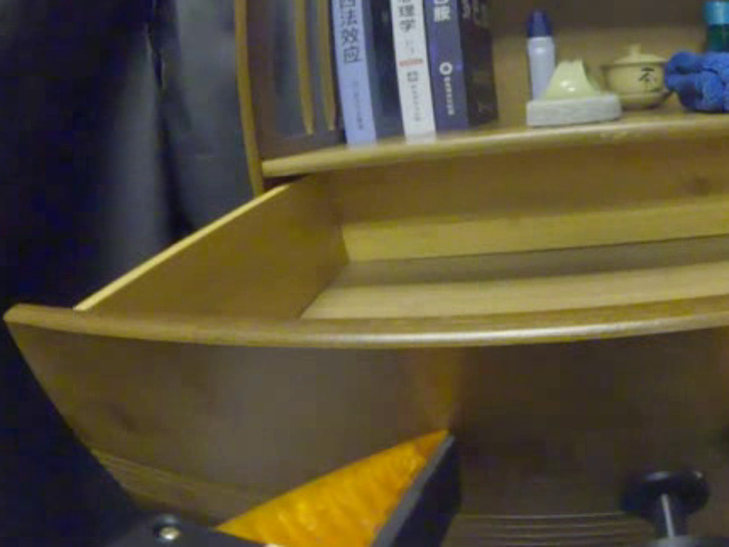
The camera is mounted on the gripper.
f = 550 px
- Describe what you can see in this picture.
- An open wooden drawer sits below a shelf with books, a little lidded pot, a blue cloth and other small items, with an orange and black gripper finger in front of it.
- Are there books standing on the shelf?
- Yes, several books are standing upright on the shelf.
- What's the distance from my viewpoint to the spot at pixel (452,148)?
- 377 mm
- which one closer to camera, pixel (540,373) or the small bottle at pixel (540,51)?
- Pixel (540,373)
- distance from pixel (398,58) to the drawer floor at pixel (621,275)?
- 349 mm
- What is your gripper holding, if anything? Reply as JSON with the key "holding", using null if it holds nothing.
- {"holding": null}
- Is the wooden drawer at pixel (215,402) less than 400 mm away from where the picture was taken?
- Yes
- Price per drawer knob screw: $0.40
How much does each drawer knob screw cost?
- $0.40 each
